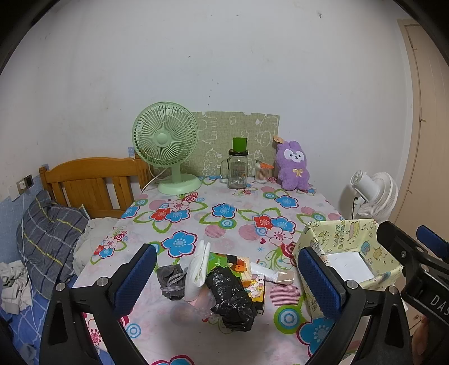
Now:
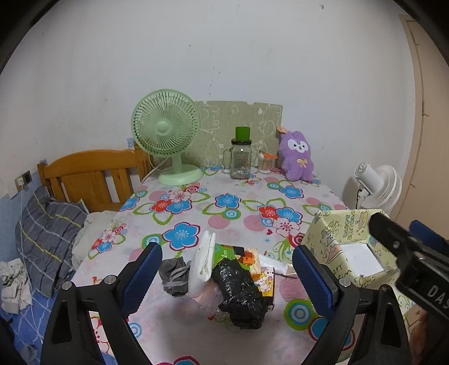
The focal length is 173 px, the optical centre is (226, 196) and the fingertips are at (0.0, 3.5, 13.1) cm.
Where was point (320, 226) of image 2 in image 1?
[309, 237]
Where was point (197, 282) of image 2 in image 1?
[192, 287]
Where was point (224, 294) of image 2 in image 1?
[217, 298]
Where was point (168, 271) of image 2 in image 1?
[166, 277]
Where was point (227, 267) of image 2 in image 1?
[219, 274]
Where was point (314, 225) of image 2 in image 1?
[304, 235]
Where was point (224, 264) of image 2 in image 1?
[217, 272]
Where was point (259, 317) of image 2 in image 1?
[248, 320]
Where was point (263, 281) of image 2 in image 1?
[254, 288]
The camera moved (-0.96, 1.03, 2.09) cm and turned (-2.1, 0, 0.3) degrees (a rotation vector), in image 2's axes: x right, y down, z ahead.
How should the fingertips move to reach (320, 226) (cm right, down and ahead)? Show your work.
Same point in image 1: (309, 237)
Lens distortion: too large to triangulate
Depth by eye ≈ 24.6 cm
Right of the camera ≈ 15.1 cm
Down from the camera ≈ 4.8 cm
Offset = (right, down, depth) - fingertips = (15.1, 4.8, 24.6) - (0.0, 3.5, 13.1) = (15.1, 1.3, 11.5) cm
Between the fingers? no
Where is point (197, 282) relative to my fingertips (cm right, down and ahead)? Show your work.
Same point in image 1: (192, 287)
Lens distortion: too large to triangulate
Depth by eye ≈ 19.9 cm
Right of the camera ≈ -3.7 cm
Down from the camera ≈ 11.0 cm
Offset = (right, down, depth) - fingertips = (-3.7, 11.0, 19.9) - (0.0, 3.5, 13.1) = (-3.7, 7.5, 6.8) cm
Between the fingers? no
